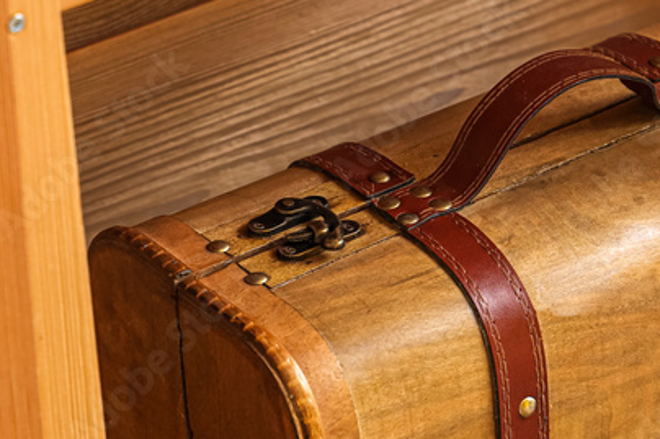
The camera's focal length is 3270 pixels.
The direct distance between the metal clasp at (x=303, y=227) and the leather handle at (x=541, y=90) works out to 0.12m.
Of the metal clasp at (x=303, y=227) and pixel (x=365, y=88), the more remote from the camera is pixel (x=365, y=88).
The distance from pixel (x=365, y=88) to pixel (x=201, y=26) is 0.11m.
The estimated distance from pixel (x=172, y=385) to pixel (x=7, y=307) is 0.15m.
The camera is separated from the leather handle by 1.48m.
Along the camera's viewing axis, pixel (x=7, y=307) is 1.33m out.
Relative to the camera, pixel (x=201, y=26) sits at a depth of 1.67m.
